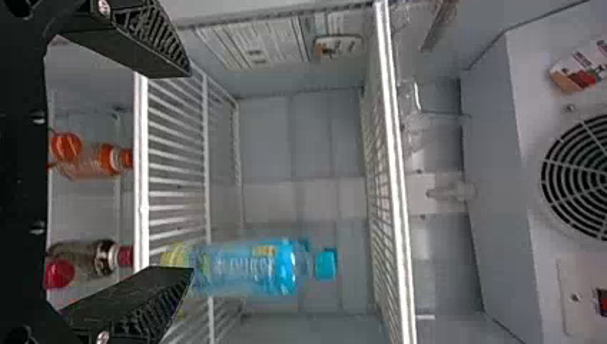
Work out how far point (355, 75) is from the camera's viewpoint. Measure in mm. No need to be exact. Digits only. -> 592
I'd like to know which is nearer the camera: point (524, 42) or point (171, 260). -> point (171, 260)
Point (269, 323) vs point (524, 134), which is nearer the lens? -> point (524, 134)
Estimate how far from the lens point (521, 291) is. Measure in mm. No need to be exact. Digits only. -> 457
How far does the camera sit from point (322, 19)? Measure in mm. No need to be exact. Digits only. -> 403
